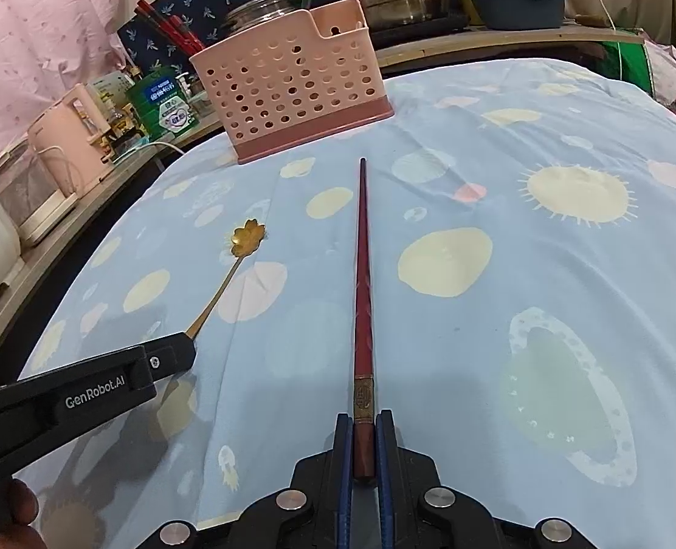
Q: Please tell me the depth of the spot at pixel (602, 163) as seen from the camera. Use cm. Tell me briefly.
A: 19.1 cm.
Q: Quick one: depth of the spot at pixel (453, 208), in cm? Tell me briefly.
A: 20.0 cm or so.
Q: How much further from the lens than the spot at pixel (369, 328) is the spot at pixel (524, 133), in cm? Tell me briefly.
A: By about 9.6 cm.
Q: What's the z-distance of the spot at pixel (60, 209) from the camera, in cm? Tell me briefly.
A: That's 60.7 cm.
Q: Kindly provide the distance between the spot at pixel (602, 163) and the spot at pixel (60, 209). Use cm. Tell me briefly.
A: It's about 84.2 cm.
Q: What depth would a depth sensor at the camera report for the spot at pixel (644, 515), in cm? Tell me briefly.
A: Roughly 6.2 cm.
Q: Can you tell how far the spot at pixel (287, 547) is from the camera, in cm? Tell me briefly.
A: Maybe 5.8 cm.
